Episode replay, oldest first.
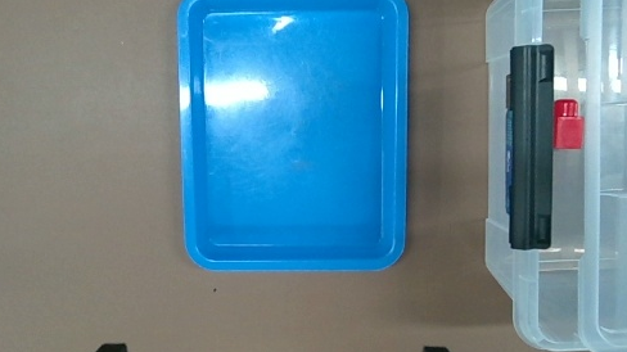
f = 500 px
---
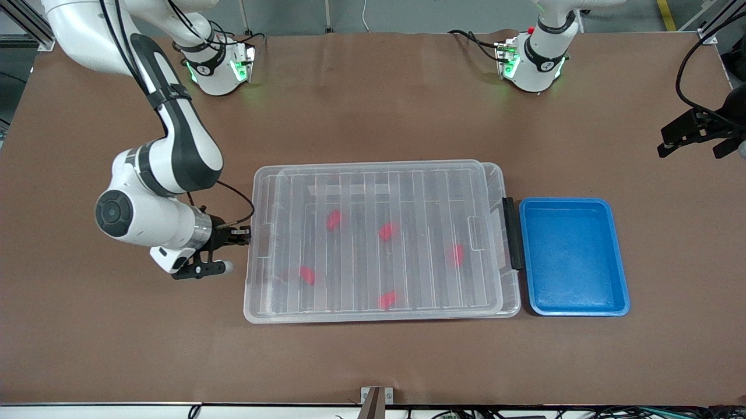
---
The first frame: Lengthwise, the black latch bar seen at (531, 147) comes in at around 6.9 inches.
